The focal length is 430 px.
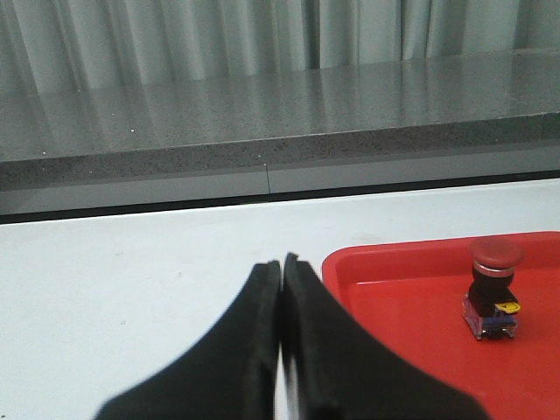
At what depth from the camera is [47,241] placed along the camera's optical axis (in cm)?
56.9

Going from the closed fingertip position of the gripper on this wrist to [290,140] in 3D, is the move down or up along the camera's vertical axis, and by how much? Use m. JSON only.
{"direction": "up", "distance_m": 0.104}

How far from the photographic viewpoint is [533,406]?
29.4 cm

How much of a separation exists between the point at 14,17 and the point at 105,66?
222 millimetres

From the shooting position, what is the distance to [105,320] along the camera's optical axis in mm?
419

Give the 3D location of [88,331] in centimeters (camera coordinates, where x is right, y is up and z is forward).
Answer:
(-17.9, -13.0, 40.8)

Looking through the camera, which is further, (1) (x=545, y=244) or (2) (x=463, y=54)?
(2) (x=463, y=54)

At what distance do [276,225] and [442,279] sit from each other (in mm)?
217

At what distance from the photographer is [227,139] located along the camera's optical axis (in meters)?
0.60

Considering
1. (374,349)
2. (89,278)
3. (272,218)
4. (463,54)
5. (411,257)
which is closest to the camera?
(374,349)

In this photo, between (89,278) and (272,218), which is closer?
(89,278)

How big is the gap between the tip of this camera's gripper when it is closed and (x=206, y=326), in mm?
305

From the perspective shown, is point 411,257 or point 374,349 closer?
point 374,349

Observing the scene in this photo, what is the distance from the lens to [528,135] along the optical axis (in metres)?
0.58

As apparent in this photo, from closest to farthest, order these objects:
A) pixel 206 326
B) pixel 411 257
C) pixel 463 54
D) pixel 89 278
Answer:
pixel 206 326 < pixel 411 257 < pixel 89 278 < pixel 463 54

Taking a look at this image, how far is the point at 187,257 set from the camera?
0.51 m

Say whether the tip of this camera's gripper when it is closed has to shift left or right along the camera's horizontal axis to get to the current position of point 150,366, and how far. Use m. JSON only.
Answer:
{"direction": "left", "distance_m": 0.108}

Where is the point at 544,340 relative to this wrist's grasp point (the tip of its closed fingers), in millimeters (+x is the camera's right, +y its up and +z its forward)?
(210, -85, 229)

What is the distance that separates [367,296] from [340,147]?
0.24 metres

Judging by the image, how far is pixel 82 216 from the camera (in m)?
0.64

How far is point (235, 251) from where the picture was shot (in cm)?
51.4

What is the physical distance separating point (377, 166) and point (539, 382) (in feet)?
1.14

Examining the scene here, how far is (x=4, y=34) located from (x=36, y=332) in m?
0.93

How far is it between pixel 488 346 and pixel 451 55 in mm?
966

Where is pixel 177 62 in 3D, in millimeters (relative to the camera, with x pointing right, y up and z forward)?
(-267, 337, 1123)

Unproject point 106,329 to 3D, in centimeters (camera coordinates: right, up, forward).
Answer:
(-16.3, -12.8, 40.7)

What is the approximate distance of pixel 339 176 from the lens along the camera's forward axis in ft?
2.01
